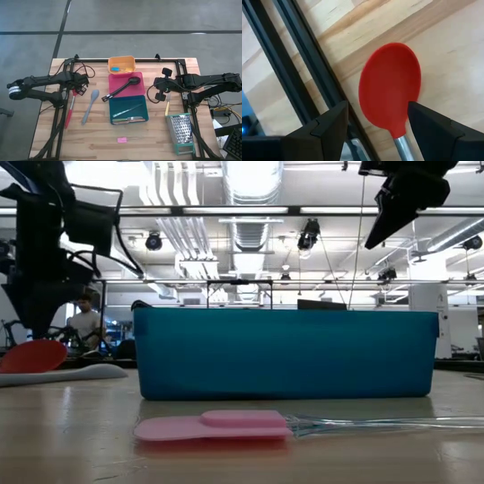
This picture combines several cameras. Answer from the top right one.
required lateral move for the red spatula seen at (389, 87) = right
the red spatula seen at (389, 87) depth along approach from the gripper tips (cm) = 4.3
